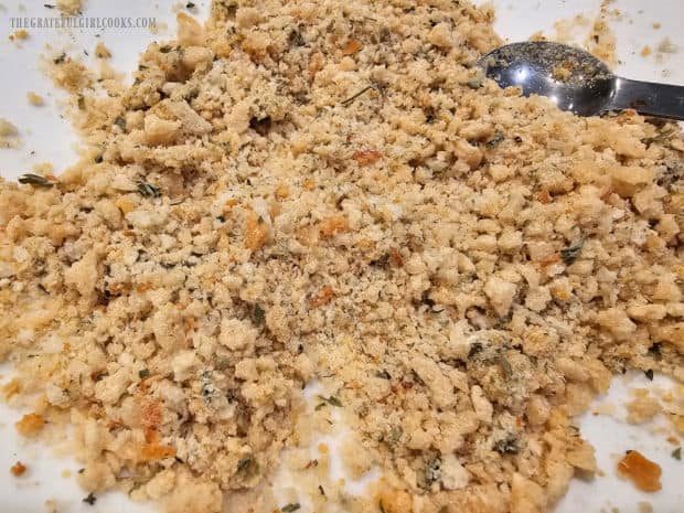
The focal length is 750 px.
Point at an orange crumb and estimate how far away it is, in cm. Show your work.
Pixel: (641, 471)
Opposite edges: (622, 458), (660, 488)
Apparent size = √((660 − 622)² + (488 − 458)²) = 48 px
Physical size ≈ 1.1 cm
Depth = focal length × physical size / apparent size = 750 × 1.1 / 48 = 17.2 cm
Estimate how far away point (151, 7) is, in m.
0.230
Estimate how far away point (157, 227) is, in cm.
18.1
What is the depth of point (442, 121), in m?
0.199
